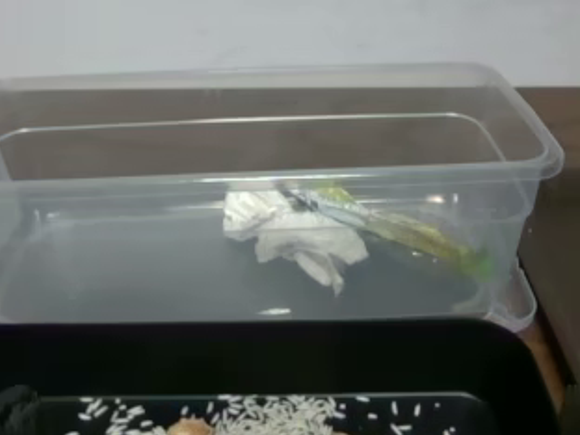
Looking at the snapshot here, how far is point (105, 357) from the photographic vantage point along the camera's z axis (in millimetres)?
283

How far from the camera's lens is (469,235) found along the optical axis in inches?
11.47

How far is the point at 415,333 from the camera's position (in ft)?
0.896

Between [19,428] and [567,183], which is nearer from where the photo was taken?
[19,428]

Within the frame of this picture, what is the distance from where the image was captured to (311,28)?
0.563 m

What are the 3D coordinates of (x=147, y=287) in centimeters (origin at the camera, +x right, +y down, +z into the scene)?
(-7.1, 3.5, 30.4)

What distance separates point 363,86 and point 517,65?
27.8 centimetres

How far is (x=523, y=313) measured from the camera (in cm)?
32.1

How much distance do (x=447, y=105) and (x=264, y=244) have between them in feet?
0.518

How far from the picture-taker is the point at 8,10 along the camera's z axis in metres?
0.569

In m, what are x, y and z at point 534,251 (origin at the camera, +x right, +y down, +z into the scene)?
(0.153, 0.021, 0.373)

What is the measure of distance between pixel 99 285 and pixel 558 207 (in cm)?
30.2

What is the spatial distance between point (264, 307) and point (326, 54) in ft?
1.103

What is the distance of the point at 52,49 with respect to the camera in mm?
588

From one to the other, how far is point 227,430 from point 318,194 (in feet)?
0.374

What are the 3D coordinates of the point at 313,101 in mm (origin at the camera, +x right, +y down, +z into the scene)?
(15, -72, 374)

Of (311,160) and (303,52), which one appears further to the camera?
(303,52)

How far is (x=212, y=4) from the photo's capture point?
554mm

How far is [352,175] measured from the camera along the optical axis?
0.260 m

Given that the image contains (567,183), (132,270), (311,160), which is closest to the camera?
(132,270)

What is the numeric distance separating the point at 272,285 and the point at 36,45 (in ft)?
1.380

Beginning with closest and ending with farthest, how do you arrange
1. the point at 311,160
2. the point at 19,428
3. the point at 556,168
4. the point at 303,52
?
the point at 19,428
the point at 556,168
the point at 311,160
the point at 303,52
